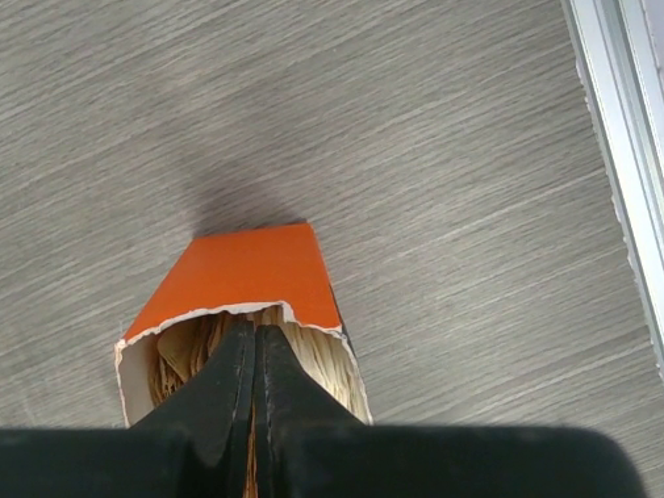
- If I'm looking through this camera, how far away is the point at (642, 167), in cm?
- around 28.1 centimeters
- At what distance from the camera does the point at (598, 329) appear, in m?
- around 0.284 meters
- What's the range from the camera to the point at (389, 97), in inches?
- around 9.8 inches
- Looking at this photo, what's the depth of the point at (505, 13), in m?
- around 0.249 meters
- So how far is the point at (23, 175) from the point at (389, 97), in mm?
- around 162 millimeters
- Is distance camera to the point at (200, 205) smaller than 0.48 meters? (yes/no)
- yes
